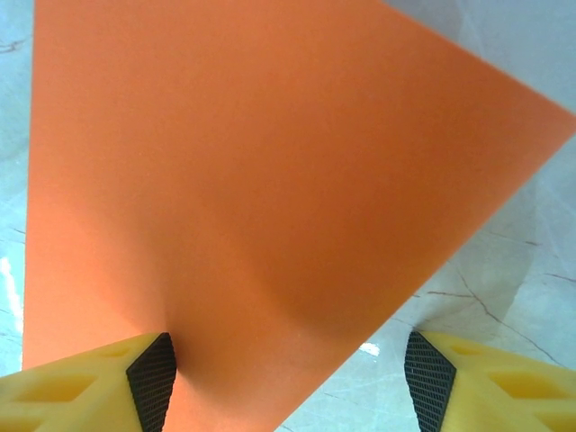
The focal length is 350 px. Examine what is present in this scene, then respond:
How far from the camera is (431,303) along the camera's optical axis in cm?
8.4

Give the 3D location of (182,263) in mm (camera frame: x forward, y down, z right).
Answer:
(87, 11, -25)

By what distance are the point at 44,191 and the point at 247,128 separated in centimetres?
5.9

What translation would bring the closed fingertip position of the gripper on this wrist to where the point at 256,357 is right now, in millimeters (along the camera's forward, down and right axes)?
(1, 2, -9)

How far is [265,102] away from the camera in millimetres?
65

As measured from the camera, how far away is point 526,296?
0.256 feet

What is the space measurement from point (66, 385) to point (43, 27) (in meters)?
0.070

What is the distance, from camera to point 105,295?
0.101 m

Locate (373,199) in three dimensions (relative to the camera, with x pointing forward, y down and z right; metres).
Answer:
(0.068, -0.003, 0.017)

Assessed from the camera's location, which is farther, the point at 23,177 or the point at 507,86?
the point at 23,177

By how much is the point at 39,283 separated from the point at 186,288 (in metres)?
0.055

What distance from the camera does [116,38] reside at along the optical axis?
0.215 ft

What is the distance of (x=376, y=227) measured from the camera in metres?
0.070

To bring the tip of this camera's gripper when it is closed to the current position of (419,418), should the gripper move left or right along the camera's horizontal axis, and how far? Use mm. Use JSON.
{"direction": "right", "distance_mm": 31}

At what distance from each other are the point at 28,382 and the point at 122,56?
0.064 m

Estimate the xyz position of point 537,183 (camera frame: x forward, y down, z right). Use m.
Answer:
(0.065, -0.006, 0.047)

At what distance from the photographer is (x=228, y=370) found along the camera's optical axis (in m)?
0.099

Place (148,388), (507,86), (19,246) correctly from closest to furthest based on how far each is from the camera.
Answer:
(507,86) < (148,388) < (19,246)

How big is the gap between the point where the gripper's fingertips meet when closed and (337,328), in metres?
0.017

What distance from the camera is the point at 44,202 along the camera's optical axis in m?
0.091

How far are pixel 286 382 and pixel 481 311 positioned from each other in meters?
0.053

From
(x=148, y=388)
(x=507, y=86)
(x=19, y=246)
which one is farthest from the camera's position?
(x=19, y=246)

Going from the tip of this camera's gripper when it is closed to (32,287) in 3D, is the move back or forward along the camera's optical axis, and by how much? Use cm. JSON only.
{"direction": "forward", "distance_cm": 1.8}

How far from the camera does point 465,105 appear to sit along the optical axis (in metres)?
0.058

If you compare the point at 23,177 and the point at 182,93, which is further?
the point at 23,177

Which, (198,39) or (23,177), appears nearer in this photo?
(198,39)
